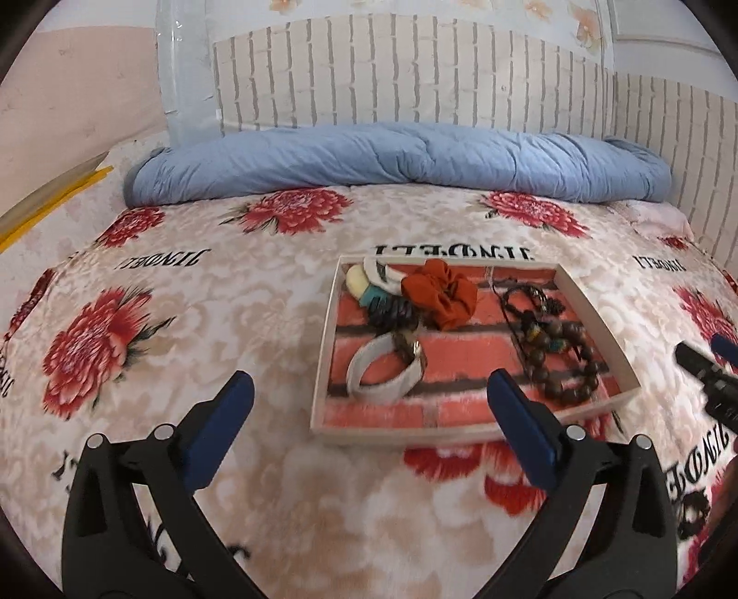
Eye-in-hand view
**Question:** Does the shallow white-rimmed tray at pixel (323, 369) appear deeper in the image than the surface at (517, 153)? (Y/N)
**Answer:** N

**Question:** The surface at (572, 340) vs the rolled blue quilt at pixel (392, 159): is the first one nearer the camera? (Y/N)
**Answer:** Y

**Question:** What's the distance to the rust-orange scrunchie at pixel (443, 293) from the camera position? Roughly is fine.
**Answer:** Estimated at 0.30 m.

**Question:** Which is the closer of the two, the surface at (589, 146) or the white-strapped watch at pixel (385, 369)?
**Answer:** That would be the white-strapped watch at pixel (385, 369).

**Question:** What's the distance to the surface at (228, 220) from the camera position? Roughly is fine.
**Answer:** 0.59 m.

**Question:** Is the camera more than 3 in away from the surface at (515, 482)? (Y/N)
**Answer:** Y

